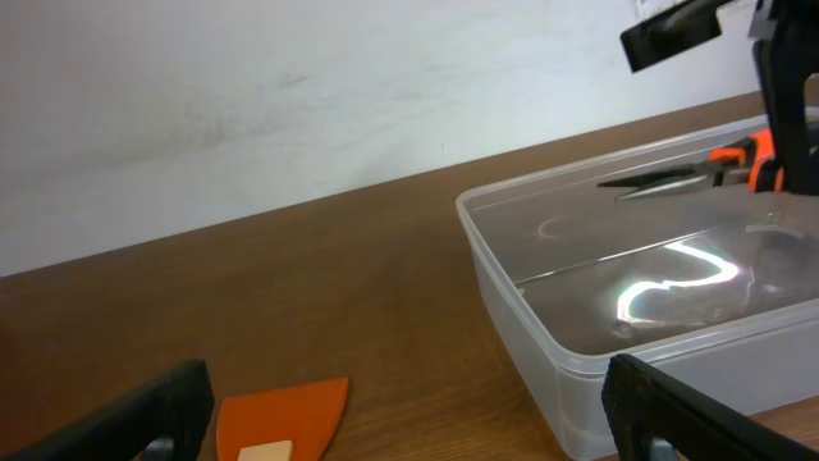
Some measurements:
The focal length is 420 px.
Input: What lateral and vertical jog brings the TCP onto the line toward the orange scraper, in centimetres?
Output: 8.1 centimetres to the left / 17.1 centimetres down
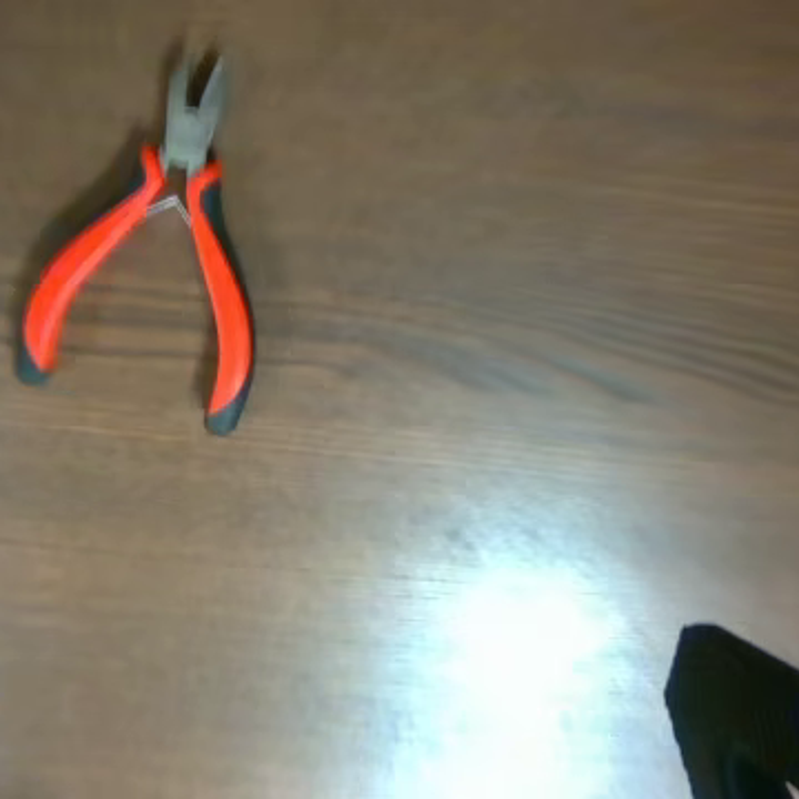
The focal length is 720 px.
Input: What lateral and vertical jog brings the TCP onto the line toward the handle at <89, 247>, in centimetres?
Output: 6.7 centimetres to the left / 2.4 centimetres up
